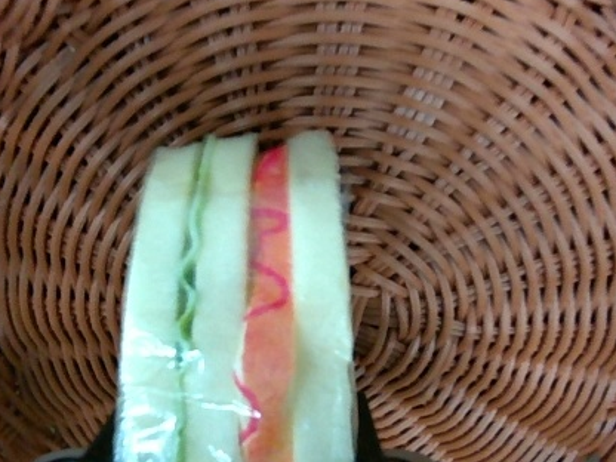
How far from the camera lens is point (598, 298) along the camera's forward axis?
0.580 ft

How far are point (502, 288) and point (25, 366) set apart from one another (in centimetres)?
16.0

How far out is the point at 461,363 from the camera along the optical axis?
0.188m

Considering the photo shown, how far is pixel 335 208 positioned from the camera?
5.05 inches

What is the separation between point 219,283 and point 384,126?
0.068 metres

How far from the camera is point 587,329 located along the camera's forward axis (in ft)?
0.593

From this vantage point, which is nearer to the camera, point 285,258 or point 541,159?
point 285,258

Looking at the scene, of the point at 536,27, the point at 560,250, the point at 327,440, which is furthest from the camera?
the point at 560,250

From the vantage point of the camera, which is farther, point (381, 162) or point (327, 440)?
point (381, 162)

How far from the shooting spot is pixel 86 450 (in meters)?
0.125

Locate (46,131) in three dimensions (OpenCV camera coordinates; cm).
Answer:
(-7.4, -2.8, 15.9)

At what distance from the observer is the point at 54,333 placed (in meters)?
0.186

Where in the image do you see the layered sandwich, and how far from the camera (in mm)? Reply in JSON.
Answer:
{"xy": [236, 360], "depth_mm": 116}

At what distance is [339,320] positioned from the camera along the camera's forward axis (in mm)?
120

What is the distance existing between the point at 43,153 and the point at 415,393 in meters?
0.139

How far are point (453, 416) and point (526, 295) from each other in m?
0.050

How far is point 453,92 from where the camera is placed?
0.505 feet

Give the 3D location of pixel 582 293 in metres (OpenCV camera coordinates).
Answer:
(0.083, 0.019, 0.176)
